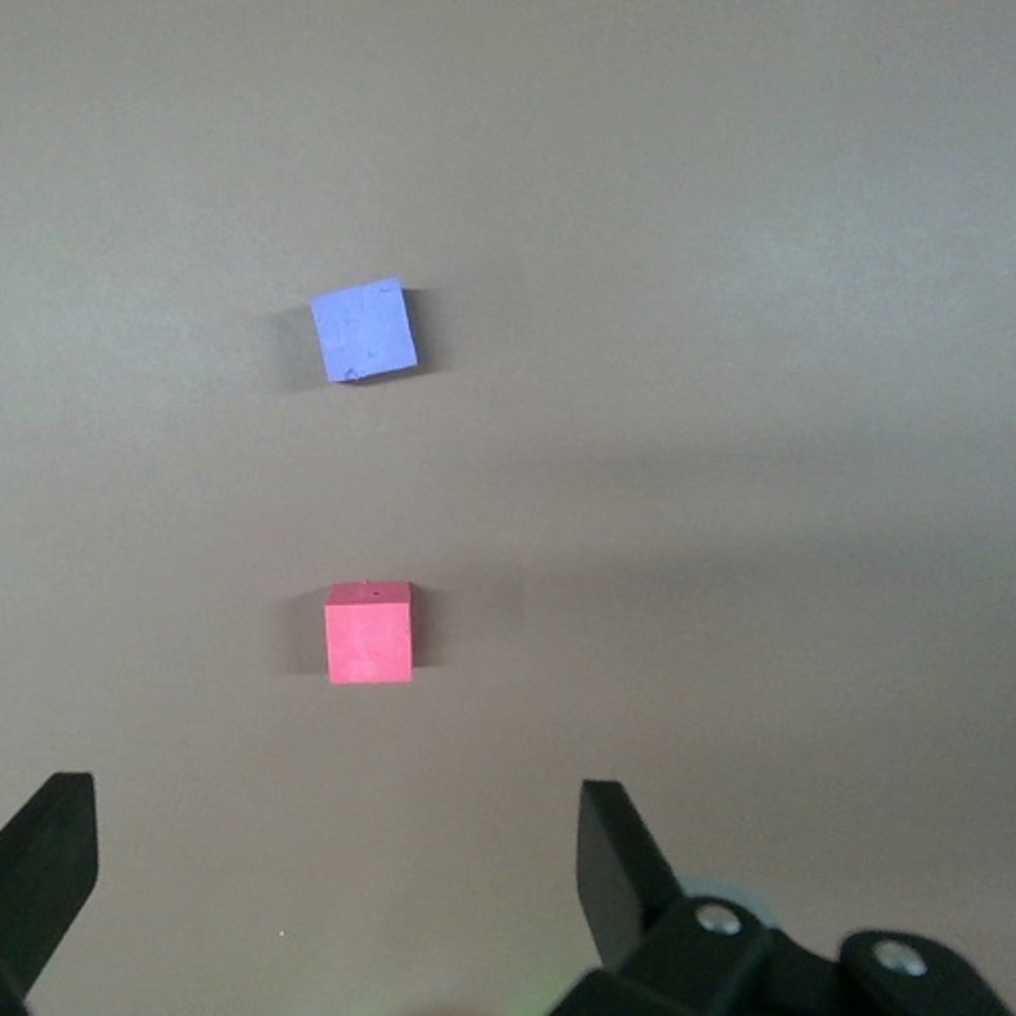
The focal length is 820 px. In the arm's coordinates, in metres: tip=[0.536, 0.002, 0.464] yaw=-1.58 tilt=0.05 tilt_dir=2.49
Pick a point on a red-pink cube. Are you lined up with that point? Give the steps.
Red-pink cube: pixel (367, 612)
Spot straight below the gripper: (393, 522)
Offset right in the picture: about -0.018 m
Offset up in the picture: about -0.058 m
Picture right, in the arm's axes = (cos(yaw), sin(yaw)) = (cos(-1.58), sin(-1.58)) = (-0.009, -1.000)
Picture up, in the arm's axes = (-sin(yaw), cos(yaw)) = (1.000, -0.009)
Move = offset right * picture right + offset up * picture up = -0.018 * (-0.009, -1.000) + (-0.058) * (1.000, -0.009) = (-0.058, 0.019) m
New position = tip + move = (0.536, 0.002) + (-0.058, 0.019) = (0.478, 0.021) m
Distance to move = sqrt((-0.058)^2 + 0.019^2) = 0.061 m
Lined up (within 0.02 m)? 0.061 >= 0.02, so no
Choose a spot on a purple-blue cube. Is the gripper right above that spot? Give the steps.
Purple-blue cube: pixel (363, 318)
Spot straight below the gripper: (393, 522)
Offset right in the picture: about -0.015 m
Offset up in the picture: about 0.146 m
Picture right, in the arm's axes = (cos(yaw), sin(yaw)) = (cos(-1.58), sin(-1.58)) = (-0.009, -1.000)
Picture up, in the arm's axes = (-sin(yaw), cos(yaw)) = (1.000, -0.009)
Move = offset right * picture right + offset up * picture up = -0.015 * (-0.009, -1.000) + 0.146 * (1.000, -0.009) = (0.146, 0.014) m
New position = tip + move = (0.536, 0.002) + (0.146, 0.014) = (0.682, 0.016) m
Distance to move = sqrt(0.146^2 + 0.014^2) = 0.147 m
Lined up (within 0.02 m)? 0.147 >= 0.02, so no
